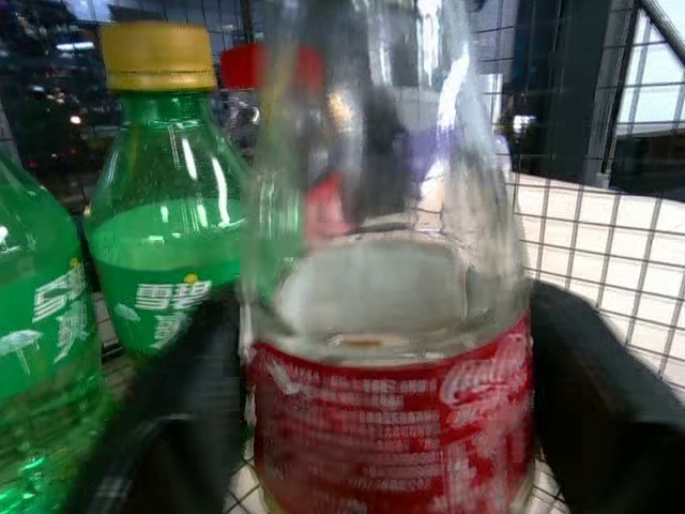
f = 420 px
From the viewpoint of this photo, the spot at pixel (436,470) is 61 mm away.
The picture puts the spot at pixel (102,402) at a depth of 143 mm.
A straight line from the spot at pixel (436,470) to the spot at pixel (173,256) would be 92 mm long.
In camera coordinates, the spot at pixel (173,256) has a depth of 121 mm.
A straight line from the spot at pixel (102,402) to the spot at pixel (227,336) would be 100 mm long.
